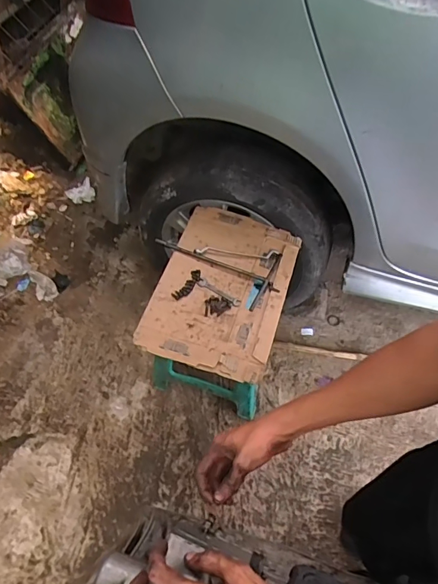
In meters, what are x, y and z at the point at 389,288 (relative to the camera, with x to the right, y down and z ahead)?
(0.442, -0.010, 1.135)

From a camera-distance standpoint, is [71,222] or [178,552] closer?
[178,552]

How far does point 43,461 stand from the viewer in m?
1.201

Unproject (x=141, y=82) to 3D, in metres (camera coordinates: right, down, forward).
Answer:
(-0.169, -0.456, 0.953)

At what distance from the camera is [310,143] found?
0.880 meters

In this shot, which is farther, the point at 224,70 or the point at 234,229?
the point at 234,229

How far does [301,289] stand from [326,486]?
55.0cm

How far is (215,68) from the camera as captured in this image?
33.80 inches

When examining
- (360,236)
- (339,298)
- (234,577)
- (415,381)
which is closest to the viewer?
(234,577)

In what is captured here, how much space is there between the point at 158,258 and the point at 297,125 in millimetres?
808

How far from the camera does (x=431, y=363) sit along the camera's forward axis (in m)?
0.406

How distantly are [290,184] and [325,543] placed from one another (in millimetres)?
925

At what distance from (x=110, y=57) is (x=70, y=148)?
750mm

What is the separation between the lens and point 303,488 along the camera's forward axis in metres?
1.206

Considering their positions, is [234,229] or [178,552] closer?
[178,552]

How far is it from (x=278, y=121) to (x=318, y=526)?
1.010m

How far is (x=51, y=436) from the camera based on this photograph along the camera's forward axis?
123.4 cm

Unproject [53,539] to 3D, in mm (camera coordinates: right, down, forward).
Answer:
(-419, 628, 1110)

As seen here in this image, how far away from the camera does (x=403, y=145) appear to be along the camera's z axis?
877 mm

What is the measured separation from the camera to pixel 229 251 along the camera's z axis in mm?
1041

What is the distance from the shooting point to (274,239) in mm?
1072

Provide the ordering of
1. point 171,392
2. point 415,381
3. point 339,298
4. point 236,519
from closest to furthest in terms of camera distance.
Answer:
point 415,381, point 236,519, point 171,392, point 339,298

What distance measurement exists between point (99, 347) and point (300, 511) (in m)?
0.757
